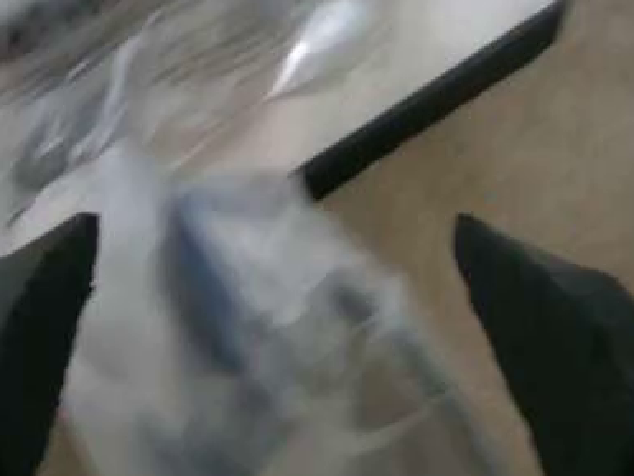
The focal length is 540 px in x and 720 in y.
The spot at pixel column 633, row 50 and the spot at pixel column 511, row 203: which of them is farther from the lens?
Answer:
spot at pixel column 633, row 50
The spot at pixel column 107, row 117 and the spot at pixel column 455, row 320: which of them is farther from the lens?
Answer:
spot at pixel column 455, row 320
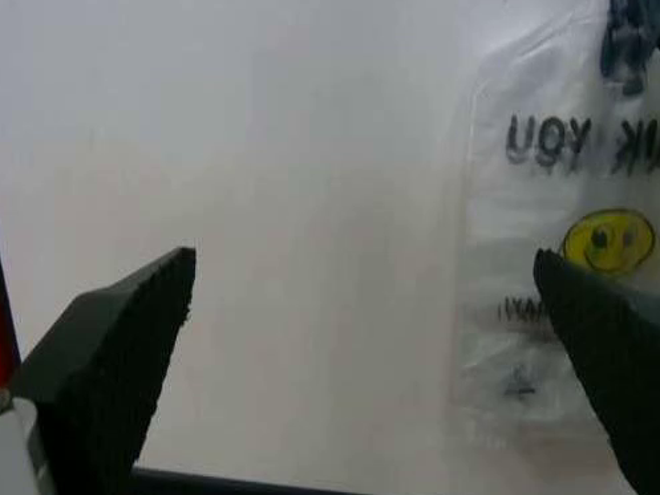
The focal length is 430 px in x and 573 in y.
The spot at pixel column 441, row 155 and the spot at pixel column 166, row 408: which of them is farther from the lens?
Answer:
spot at pixel column 166, row 408
